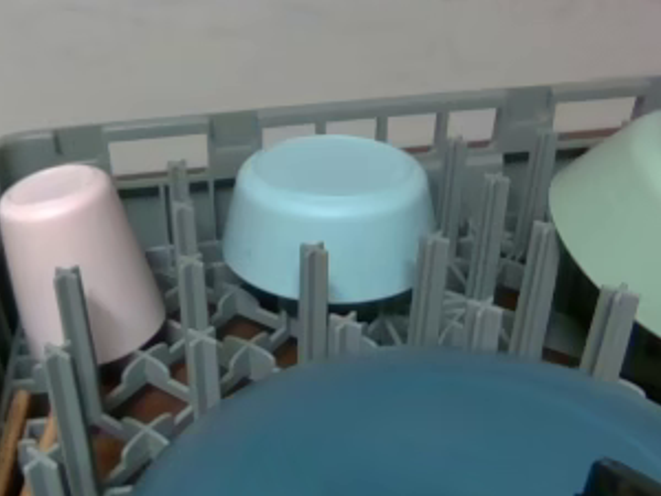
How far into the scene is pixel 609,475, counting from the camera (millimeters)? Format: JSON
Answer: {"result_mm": 95}
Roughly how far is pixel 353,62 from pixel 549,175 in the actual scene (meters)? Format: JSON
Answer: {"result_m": 0.196}
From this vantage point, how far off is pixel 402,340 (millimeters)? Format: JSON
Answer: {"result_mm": 368}
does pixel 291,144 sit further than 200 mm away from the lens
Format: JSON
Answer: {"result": true}
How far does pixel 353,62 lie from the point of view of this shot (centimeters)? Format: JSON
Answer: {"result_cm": 60.0}
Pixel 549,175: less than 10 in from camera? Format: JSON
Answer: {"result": false}
